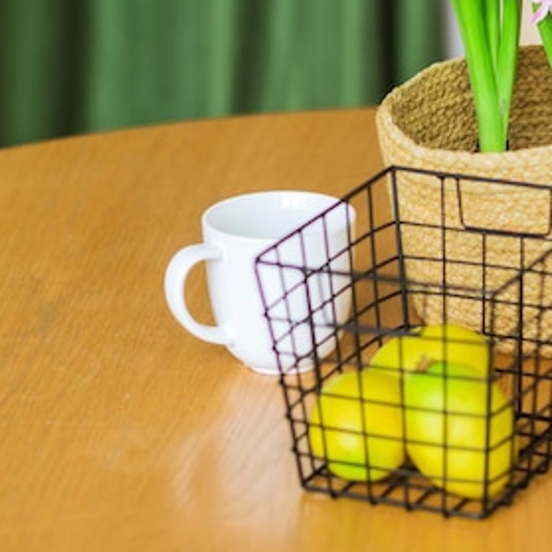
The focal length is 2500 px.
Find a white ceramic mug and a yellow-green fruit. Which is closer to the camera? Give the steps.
White ceramic mug: pixel (277, 281), depth ≈ 147.0 cm
Yellow-green fruit: pixel (460, 430), depth ≈ 132.4 cm
Comparison: 132.4 < 147.0
Closer to the camera: yellow-green fruit
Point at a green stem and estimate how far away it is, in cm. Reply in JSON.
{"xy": [477, 54], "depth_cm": 155.5}
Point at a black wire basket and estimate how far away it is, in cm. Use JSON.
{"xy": [438, 335], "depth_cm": 135.1}
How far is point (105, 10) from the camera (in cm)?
297.1
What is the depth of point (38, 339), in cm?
153.3
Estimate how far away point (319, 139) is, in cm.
194.2
